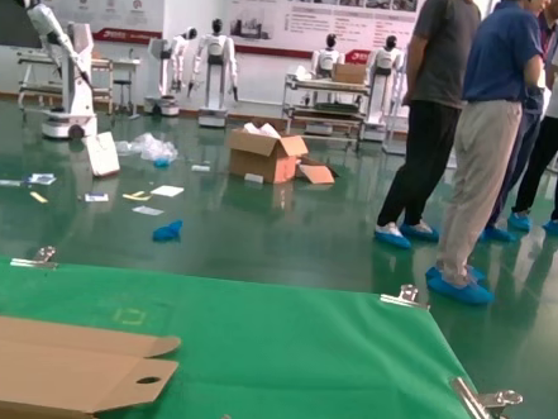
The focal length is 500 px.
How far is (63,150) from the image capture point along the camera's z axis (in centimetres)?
473.6

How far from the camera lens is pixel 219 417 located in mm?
487

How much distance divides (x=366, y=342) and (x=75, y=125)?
16.757 ft

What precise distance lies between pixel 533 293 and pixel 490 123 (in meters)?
1.086

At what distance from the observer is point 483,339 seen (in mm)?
2223

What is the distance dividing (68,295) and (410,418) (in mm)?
482

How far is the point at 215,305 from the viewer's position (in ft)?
2.330

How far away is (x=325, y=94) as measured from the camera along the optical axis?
6206 mm

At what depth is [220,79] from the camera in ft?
20.768

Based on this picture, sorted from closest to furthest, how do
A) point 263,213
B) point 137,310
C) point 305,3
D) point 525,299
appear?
point 137,310 → point 525,299 → point 263,213 → point 305,3

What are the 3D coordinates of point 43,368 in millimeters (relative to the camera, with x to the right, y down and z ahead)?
(-239, 162, 480)

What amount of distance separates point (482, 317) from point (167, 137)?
4.210 m

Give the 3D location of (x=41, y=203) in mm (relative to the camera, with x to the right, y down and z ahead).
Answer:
(-1627, -44, 3292)

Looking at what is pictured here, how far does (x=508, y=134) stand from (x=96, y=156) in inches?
121.04

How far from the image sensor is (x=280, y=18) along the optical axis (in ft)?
20.427

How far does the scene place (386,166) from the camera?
5.611 m

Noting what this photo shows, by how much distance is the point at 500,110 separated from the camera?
7.214 ft

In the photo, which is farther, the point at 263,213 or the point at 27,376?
the point at 263,213

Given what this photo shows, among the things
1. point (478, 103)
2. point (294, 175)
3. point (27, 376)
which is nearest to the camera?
point (27, 376)

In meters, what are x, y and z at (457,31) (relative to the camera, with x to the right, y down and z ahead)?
(0.852, -0.853, 2.469)

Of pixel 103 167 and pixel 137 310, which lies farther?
pixel 103 167

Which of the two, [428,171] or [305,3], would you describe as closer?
[428,171]

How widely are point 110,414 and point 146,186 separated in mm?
3604
